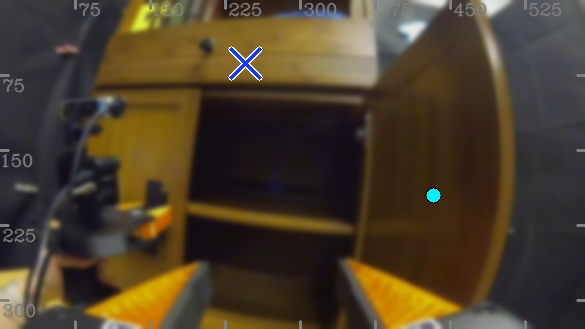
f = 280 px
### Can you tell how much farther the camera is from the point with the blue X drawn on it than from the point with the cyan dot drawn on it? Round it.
Roughly 23 centimeters.

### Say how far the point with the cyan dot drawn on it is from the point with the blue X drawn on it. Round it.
That's roughly 36 centimeters.

